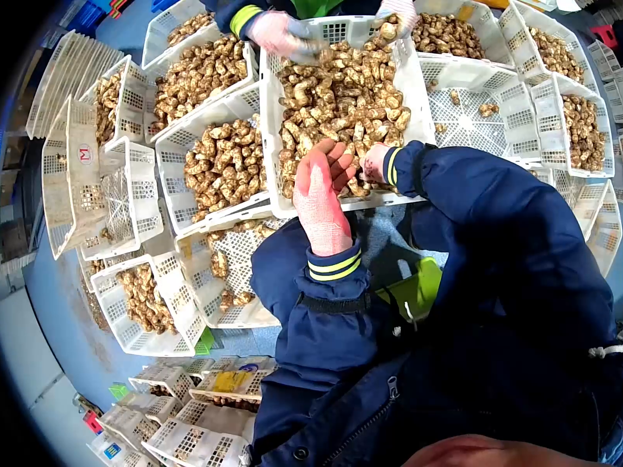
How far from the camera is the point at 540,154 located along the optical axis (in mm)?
504

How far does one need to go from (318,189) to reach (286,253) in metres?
0.121

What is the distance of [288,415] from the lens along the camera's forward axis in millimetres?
236

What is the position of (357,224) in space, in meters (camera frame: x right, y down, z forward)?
(0.154, -0.030, 0.789)

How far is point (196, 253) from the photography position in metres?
0.811

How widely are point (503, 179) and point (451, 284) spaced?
272 mm

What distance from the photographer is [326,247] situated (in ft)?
0.899

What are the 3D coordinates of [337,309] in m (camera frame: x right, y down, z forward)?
(0.031, 0.095, 0.285)

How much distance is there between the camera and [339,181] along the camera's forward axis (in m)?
0.326

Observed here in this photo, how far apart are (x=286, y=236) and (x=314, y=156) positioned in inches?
5.22

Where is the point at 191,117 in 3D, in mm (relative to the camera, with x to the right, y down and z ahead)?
(-390, -354, 619)

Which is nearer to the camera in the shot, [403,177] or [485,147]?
[403,177]

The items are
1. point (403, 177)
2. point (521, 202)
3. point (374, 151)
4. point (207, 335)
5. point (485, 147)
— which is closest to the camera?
point (521, 202)

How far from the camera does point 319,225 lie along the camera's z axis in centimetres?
26.8

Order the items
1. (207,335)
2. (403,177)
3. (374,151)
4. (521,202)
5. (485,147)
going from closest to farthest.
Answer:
1. (521,202)
2. (403,177)
3. (374,151)
4. (485,147)
5. (207,335)

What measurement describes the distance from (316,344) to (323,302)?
55mm

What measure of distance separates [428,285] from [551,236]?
1.776ft

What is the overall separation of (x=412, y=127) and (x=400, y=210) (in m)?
0.349

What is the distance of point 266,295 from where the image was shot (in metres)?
0.356

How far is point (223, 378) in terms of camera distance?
0.703m

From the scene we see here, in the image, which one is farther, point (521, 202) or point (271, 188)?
point (271, 188)

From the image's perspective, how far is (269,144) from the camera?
0.459 meters

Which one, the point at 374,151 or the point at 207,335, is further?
the point at 207,335
